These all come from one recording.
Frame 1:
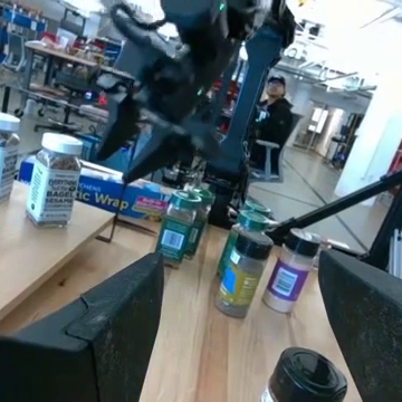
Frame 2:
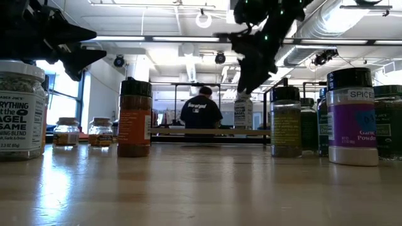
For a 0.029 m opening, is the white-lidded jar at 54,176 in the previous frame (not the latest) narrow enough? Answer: no
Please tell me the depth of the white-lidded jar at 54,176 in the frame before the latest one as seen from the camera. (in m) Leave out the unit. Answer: 0.429
